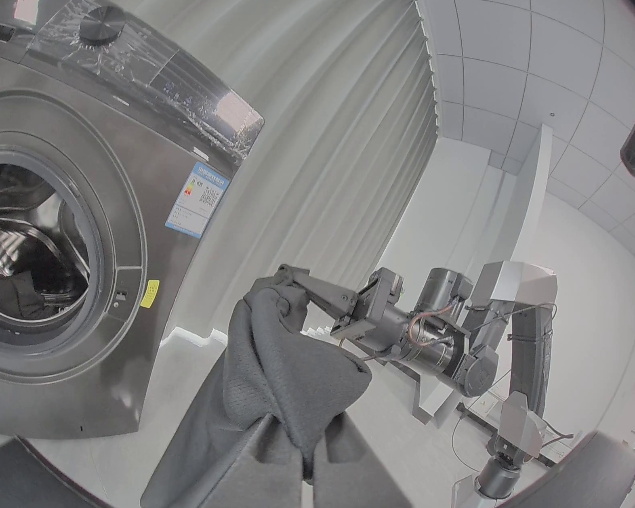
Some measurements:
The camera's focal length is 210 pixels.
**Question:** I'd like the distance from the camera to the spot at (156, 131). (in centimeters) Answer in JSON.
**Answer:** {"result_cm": 21.1}

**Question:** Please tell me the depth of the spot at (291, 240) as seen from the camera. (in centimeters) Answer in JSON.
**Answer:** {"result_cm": 115.5}

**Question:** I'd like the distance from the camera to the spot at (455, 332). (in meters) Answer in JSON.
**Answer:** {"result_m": 0.220}

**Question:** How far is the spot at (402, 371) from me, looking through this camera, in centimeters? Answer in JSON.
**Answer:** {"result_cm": 221.9}

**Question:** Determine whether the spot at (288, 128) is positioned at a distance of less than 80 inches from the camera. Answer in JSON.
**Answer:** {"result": true}

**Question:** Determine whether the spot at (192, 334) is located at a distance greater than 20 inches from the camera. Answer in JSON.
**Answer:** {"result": true}

